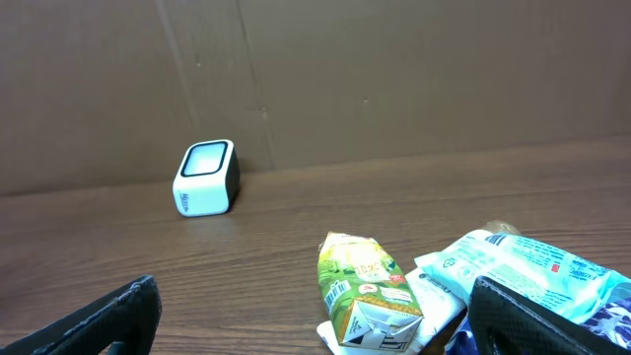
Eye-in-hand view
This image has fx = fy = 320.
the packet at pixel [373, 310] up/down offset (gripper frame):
11.1 centimetres down
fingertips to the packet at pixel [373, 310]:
15.3 centimetres
